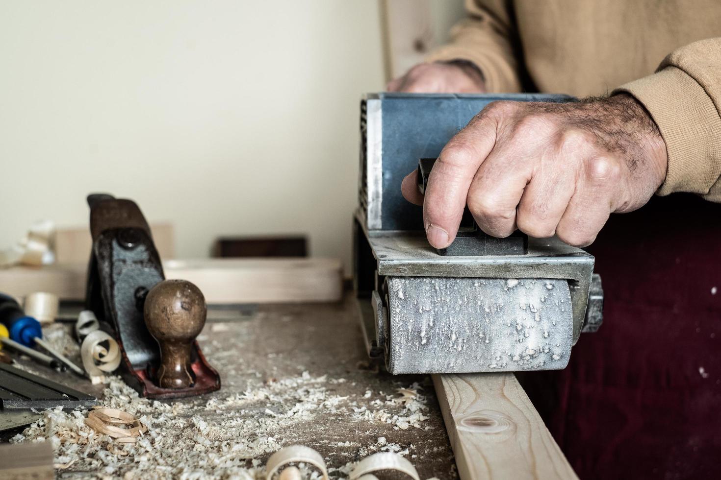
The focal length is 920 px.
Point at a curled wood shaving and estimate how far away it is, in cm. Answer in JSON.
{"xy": [114, 420], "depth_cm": 54.0}
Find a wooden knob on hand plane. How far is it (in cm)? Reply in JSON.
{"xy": [175, 329], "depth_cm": 57.1}
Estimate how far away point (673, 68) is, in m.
0.551
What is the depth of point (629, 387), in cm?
75.4
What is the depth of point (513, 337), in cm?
53.3
